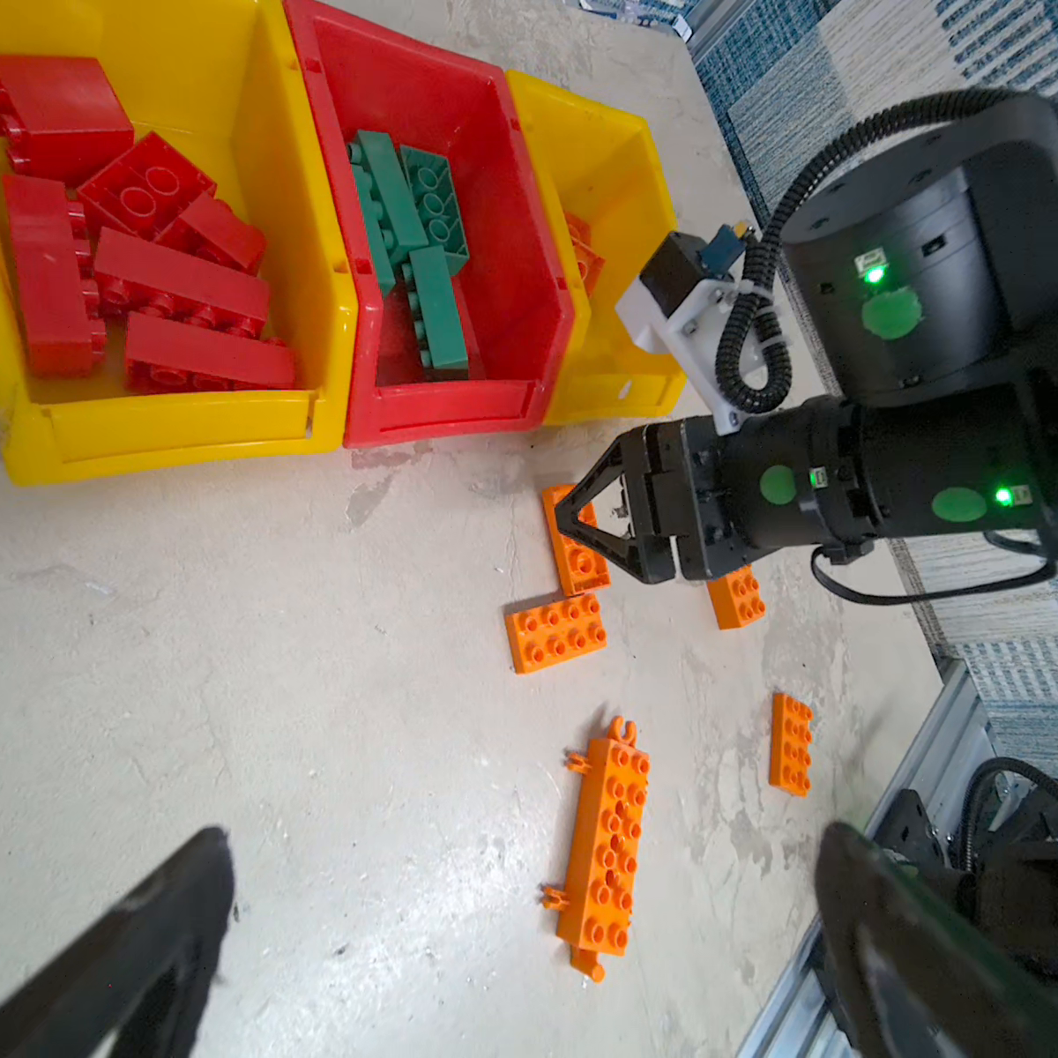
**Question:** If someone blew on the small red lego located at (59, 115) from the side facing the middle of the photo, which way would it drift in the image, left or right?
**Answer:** Left

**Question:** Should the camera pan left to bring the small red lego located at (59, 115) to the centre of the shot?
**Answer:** Yes

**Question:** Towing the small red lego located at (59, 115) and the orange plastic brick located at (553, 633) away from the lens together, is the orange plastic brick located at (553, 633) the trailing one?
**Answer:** No

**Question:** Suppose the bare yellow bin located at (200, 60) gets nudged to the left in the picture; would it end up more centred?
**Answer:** No

